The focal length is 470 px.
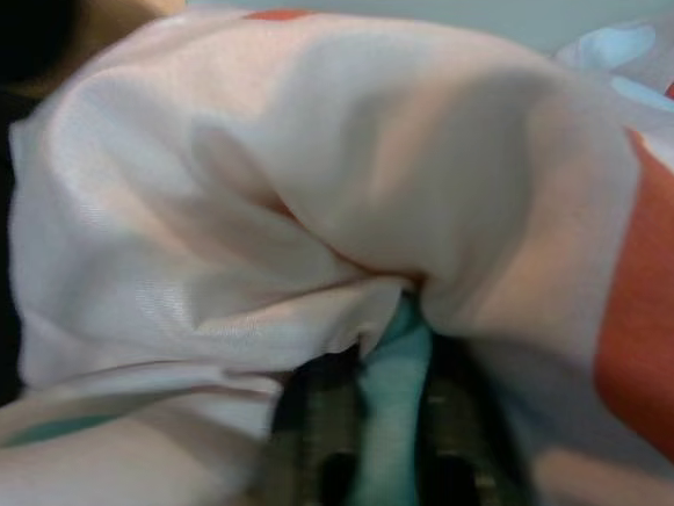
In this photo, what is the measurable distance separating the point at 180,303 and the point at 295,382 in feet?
0.07

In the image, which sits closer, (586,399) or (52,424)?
(586,399)

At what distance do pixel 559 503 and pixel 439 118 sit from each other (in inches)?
2.19

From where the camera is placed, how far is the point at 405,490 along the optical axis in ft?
0.21

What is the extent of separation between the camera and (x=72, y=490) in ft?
0.23

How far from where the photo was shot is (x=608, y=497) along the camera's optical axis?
0.06m

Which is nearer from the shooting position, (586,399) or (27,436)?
(586,399)

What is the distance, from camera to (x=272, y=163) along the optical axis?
72 mm

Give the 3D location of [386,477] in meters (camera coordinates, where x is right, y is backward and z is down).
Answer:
(0.007, -0.065, 0.031)

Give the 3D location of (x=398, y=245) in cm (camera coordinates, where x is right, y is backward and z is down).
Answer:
(1.0, -7.6, -0.1)

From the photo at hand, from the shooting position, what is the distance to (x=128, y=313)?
0.263ft

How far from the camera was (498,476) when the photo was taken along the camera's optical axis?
0.06 m

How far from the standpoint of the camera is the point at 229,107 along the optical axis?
0.07 meters

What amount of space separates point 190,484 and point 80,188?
0.163ft

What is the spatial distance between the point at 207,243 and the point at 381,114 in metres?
0.04

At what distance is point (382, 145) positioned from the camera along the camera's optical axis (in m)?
0.07

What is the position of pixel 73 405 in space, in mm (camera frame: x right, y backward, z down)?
(-46, -84, 27)

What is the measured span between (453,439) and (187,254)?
50mm

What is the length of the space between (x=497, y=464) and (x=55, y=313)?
0.261ft

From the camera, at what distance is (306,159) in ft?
0.23
